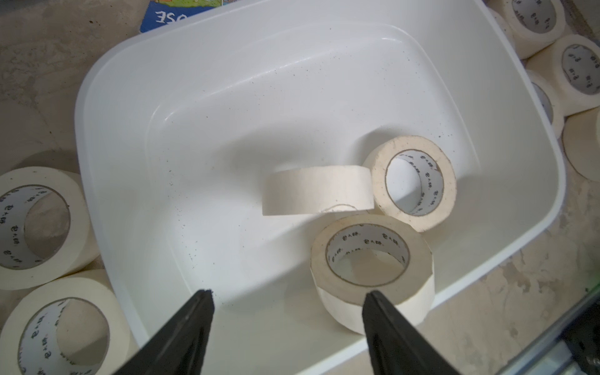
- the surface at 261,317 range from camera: 246 mm
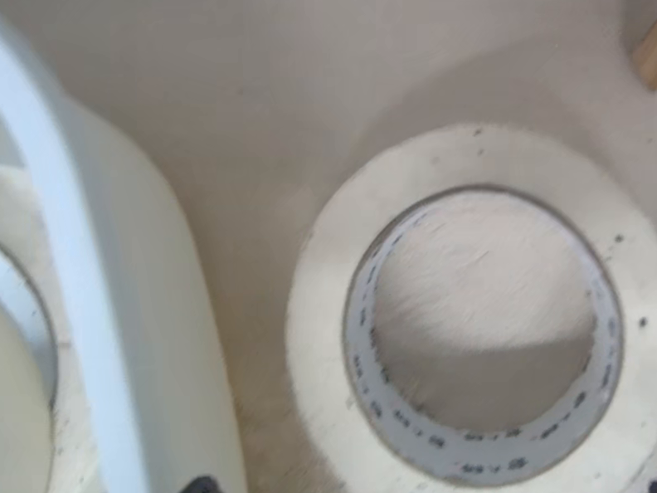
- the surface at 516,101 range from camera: 187 mm
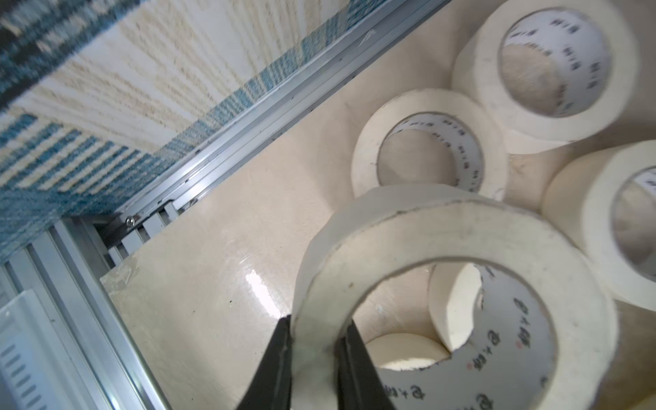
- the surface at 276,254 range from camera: 220 mm
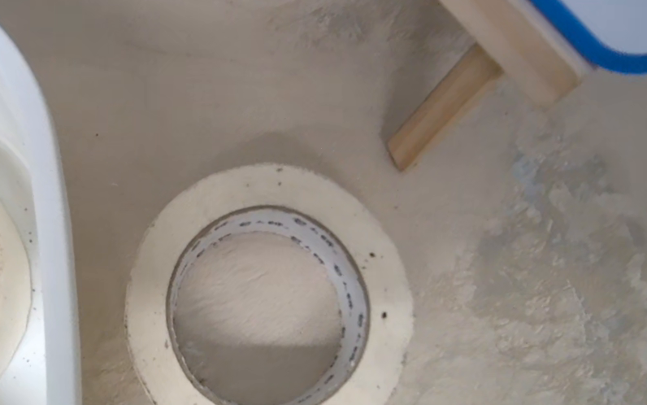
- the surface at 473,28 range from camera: 217 mm
